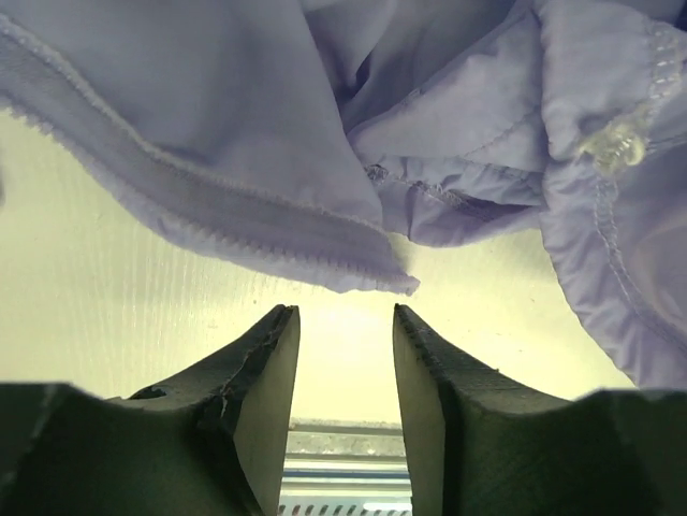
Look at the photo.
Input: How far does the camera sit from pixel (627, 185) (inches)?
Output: approx. 4.9 inches
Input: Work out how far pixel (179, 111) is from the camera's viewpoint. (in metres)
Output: approx. 0.129 metres
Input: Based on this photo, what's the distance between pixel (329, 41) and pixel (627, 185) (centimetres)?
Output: approx. 10.2 centimetres
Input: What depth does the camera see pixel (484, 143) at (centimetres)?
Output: approx. 12.3 centimetres
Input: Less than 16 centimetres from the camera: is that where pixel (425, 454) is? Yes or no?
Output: yes
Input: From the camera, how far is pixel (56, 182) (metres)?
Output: approx. 0.147 metres
